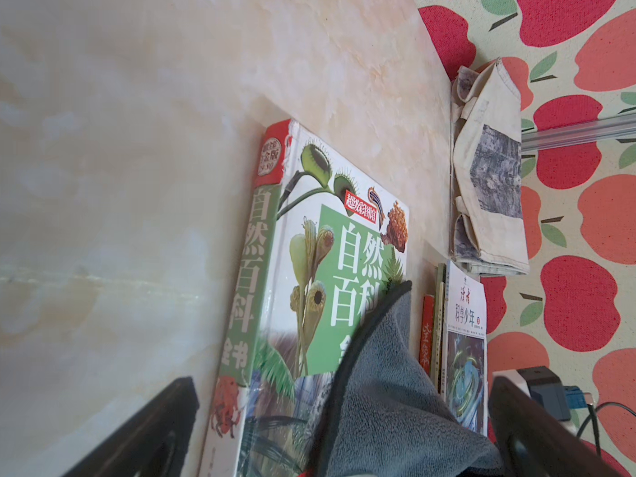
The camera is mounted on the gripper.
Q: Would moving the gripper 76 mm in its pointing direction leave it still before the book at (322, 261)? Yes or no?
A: yes
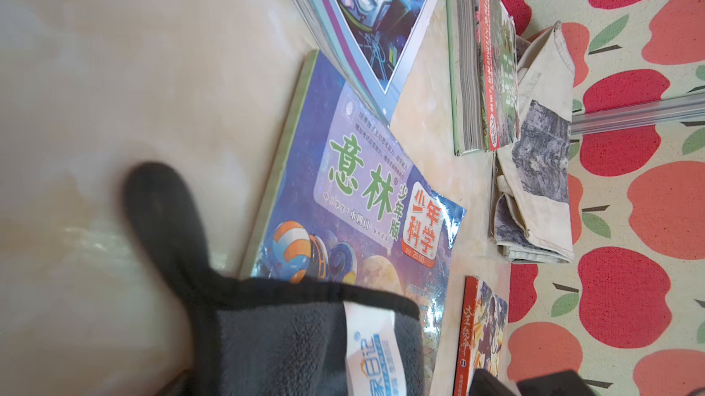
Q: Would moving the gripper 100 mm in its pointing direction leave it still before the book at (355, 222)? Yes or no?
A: no
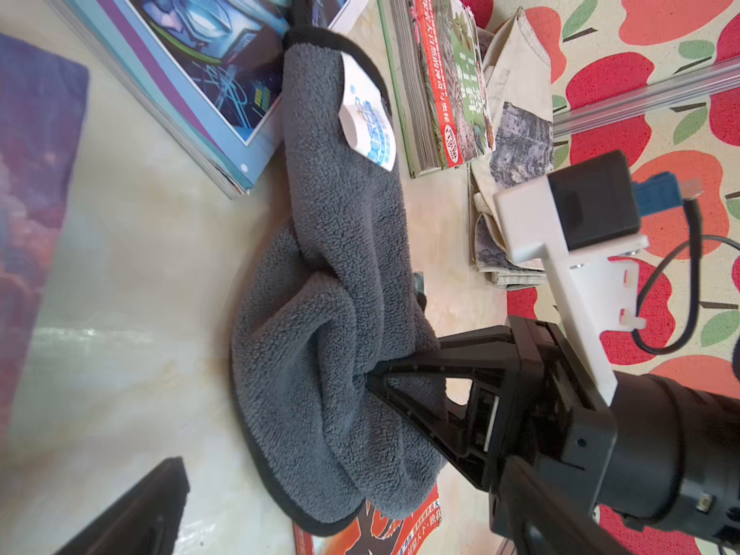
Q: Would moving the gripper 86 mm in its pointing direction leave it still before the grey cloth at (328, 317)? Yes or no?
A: no
